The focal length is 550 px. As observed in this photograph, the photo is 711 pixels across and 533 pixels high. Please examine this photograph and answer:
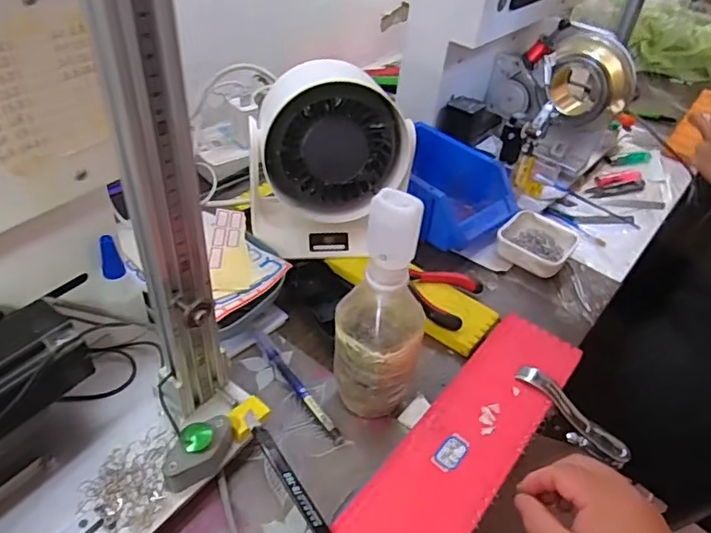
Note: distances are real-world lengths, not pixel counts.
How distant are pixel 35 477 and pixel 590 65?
0.719 meters

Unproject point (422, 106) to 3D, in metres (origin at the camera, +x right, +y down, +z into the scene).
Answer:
(0.090, -0.213, 0.740)

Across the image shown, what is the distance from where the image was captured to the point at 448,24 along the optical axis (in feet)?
2.173

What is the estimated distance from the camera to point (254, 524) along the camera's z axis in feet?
1.357

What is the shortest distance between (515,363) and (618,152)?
0.559m

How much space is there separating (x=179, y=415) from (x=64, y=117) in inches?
9.59

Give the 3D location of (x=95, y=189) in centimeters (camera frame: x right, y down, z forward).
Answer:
(-18.1, -5.4, 38.7)

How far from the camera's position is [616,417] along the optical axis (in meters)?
0.778

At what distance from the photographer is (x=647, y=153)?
87.7cm

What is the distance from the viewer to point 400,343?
424mm

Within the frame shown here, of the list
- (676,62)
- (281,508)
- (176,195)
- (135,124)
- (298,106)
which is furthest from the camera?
(676,62)

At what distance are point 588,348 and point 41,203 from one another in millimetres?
718

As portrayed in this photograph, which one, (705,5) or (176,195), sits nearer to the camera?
(176,195)

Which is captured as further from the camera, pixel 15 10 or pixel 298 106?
pixel 298 106

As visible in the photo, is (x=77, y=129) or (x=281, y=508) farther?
(x=281, y=508)

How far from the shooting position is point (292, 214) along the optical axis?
2.020ft

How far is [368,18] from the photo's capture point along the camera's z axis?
3.324 ft

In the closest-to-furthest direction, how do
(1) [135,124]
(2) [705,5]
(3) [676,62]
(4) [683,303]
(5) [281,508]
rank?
(1) [135,124], (5) [281,508], (4) [683,303], (3) [676,62], (2) [705,5]

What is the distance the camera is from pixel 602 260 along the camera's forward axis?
2.214 ft

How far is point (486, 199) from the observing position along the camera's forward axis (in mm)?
696

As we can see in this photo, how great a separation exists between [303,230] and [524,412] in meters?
0.298

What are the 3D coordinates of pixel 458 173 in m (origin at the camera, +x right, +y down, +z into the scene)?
(0.135, -0.122, 0.727)

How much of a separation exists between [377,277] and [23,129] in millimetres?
241
